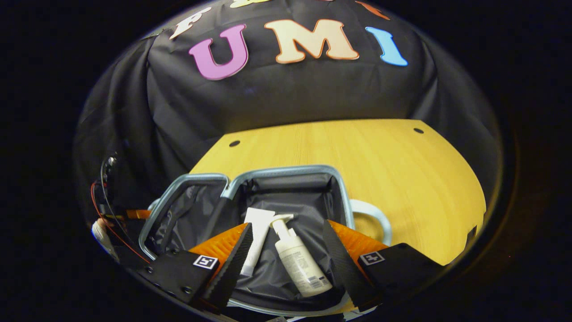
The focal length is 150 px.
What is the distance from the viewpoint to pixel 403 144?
0.422 m

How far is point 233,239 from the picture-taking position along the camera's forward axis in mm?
106

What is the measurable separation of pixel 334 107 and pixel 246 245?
667 millimetres

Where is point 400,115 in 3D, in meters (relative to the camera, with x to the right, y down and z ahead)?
(0.639, -0.310, 0.558)

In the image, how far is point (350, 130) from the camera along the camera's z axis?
55.2 centimetres

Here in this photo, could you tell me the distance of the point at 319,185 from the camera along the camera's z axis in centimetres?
29.3

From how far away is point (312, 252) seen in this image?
19.4cm

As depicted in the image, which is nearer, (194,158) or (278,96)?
(278,96)

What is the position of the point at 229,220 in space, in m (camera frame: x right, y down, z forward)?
(-0.110, 0.125, 0.248)

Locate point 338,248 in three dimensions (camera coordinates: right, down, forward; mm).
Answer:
(43, 78, 91)

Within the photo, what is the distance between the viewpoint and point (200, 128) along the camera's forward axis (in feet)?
2.164

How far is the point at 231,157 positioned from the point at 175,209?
0.308m

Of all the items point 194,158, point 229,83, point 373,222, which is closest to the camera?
point 373,222

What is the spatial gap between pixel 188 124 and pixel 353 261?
2.896ft

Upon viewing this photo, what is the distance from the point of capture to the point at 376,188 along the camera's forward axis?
30.2 cm

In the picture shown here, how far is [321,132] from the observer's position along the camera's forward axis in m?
0.570

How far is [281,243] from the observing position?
197mm

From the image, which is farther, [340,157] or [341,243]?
[340,157]

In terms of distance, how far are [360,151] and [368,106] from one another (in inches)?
13.26

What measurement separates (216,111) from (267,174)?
1.687 ft

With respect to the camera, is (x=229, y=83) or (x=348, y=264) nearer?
(x=348, y=264)

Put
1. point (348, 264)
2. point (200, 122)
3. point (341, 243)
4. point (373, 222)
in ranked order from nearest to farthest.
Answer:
point (348, 264), point (341, 243), point (373, 222), point (200, 122)

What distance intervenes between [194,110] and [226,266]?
78.6 cm
